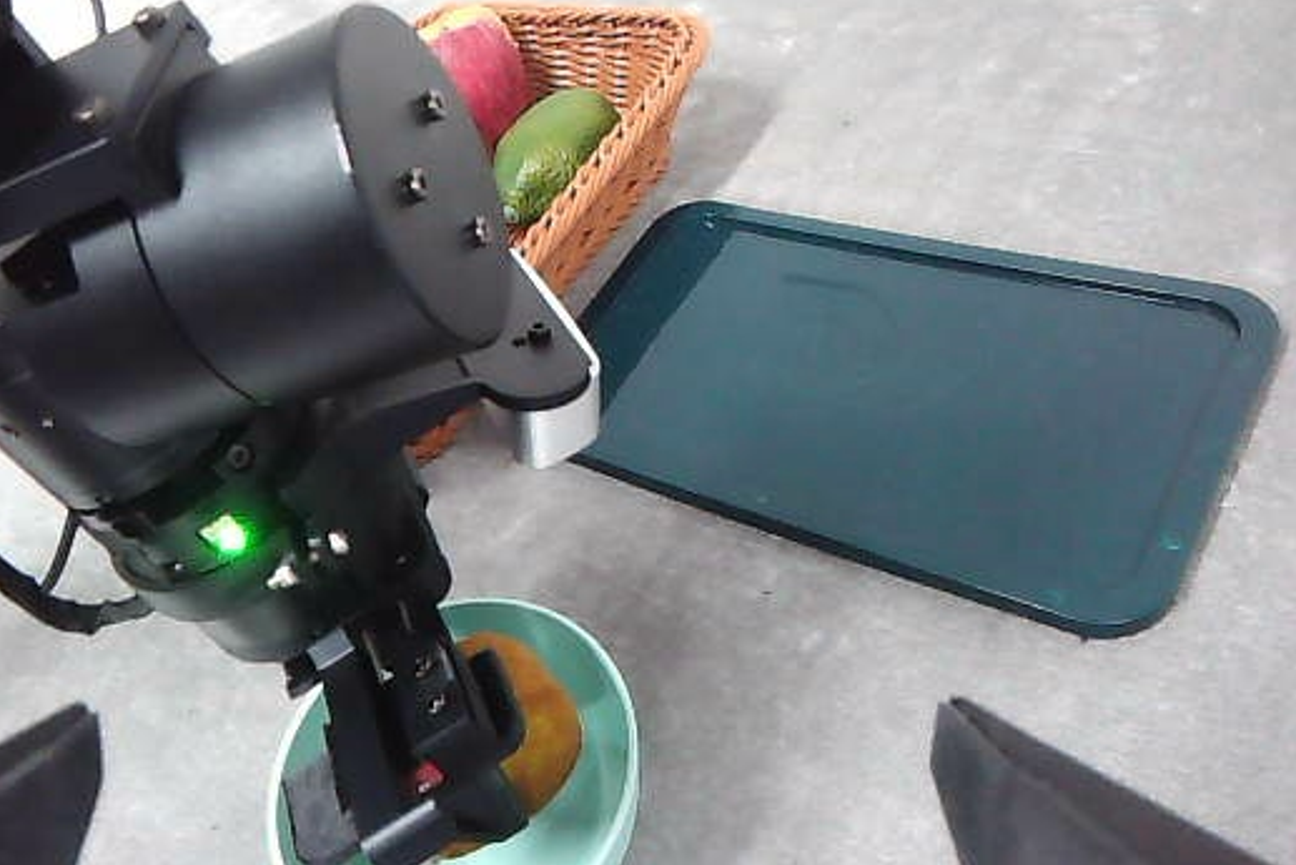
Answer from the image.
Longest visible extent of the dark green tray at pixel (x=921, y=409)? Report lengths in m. 0.270 m.
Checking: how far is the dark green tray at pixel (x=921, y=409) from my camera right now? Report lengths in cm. 44.2 cm.
